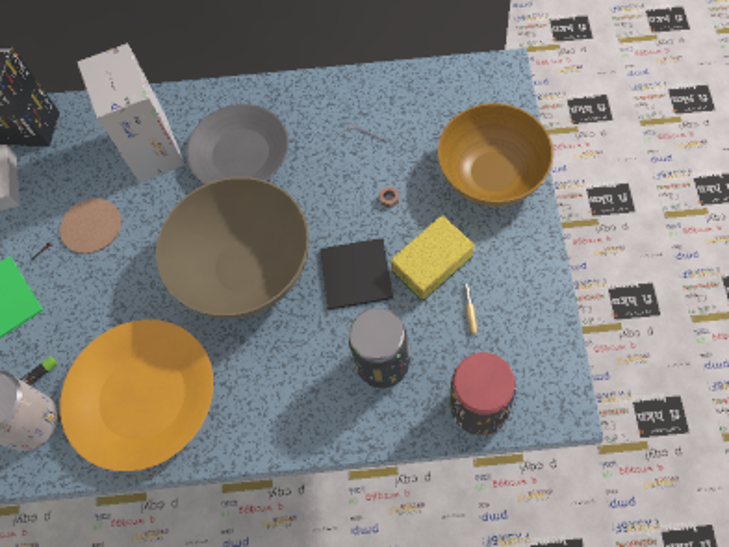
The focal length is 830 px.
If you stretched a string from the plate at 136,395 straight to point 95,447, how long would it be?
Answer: I get 7.8 cm.
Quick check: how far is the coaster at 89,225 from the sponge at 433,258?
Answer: I'd say 49.4 cm.
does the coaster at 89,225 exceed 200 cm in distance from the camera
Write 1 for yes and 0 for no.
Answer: 0
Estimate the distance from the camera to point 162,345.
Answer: 112.1 cm.
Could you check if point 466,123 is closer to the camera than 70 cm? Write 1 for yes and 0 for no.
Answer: 0
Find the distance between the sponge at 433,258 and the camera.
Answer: Depth: 110.3 cm.
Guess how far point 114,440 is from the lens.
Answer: It's 108.0 cm away.
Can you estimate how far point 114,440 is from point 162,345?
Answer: Around 13.0 cm, point to point.
